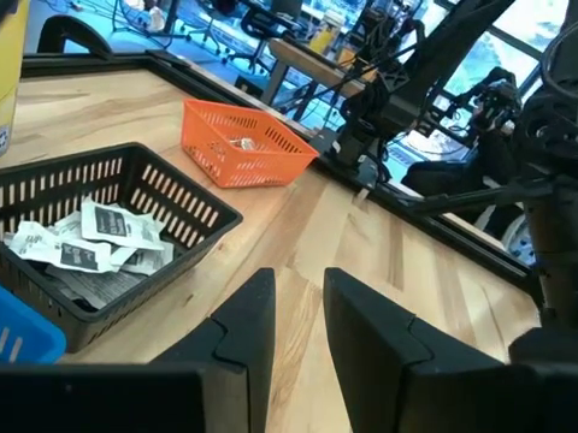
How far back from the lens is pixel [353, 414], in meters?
0.08

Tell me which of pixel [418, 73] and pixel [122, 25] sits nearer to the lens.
pixel [418, 73]

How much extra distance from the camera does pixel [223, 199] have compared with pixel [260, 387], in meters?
0.36

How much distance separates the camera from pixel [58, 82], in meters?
0.47

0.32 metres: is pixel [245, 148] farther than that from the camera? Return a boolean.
true

